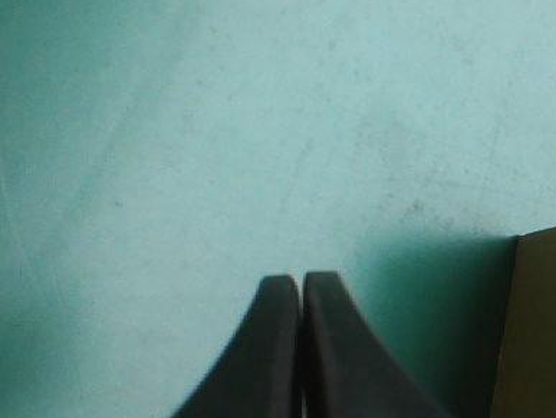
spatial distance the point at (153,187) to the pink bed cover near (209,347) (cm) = Not found
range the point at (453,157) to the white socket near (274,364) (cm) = Can't see any white socket
